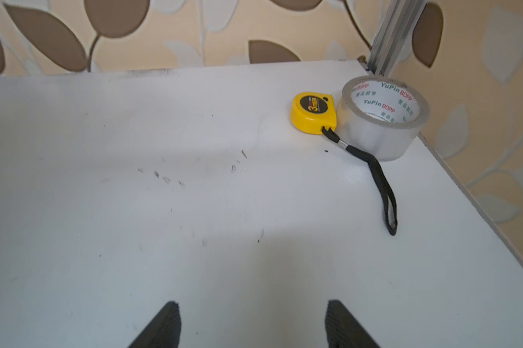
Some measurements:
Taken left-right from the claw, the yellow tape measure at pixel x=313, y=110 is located 0.073 meters right.
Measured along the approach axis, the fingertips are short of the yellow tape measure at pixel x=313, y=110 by 0.226 meters.
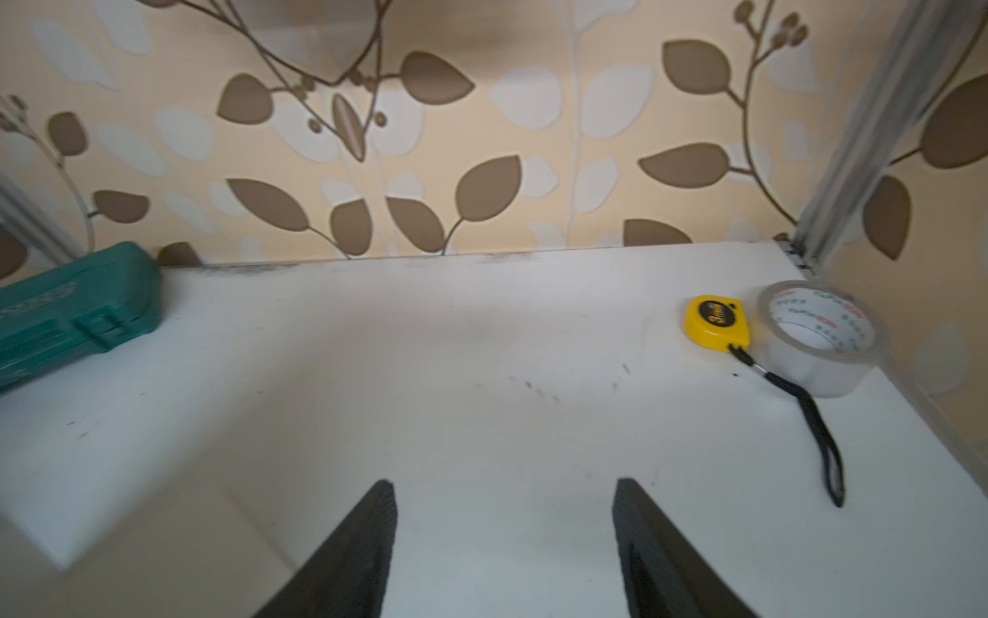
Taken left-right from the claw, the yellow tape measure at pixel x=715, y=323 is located 0.205 meters right.
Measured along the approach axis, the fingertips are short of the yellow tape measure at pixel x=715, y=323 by 0.232 meters.
